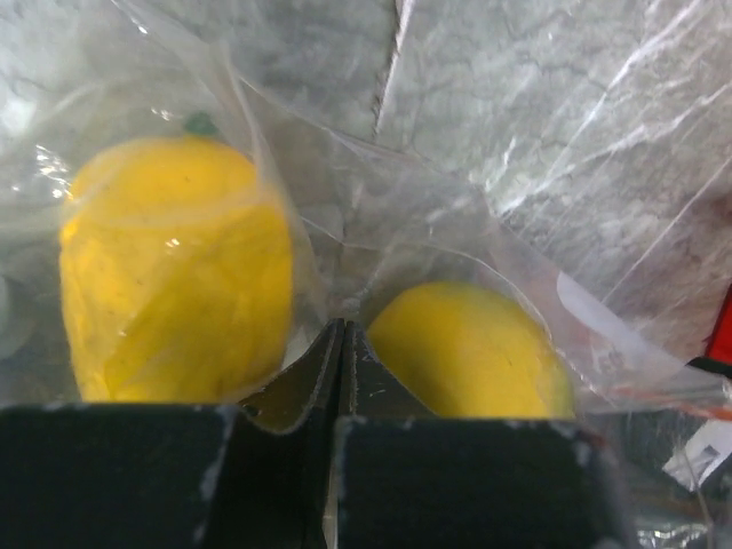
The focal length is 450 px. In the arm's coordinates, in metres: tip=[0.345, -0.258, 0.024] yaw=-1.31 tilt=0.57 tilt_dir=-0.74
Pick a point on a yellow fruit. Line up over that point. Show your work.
Yellow fruit: pixel (176, 251)
Going straight down, the gripper lands at: (332, 311)
Gap right in the picture: about -0.045 m
Gap up in the picture: about 0.051 m
Picture right, in the arm's axes = (cos(yaw), sin(yaw)) = (cos(-1.31), sin(-1.31)) = (0.258, -0.966)
Picture up, in the arm's axes = (-sin(yaw), cos(yaw)) = (0.966, 0.258)
Move = gap right * picture right + gap up * picture up = -0.045 * (0.258, -0.966) + 0.051 * (0.966, 0.258) = (0.038, 0.057) m
New position = tip + move = (0.345, -0.258) + (0.038, 0.057) = (0.383, -0.201) m
Distance to move = sqrt(0.038^2 + 0.057^2) = 0.069 m
Lined up already (within 0.02 m)? 0.069 >= 0.02, so no
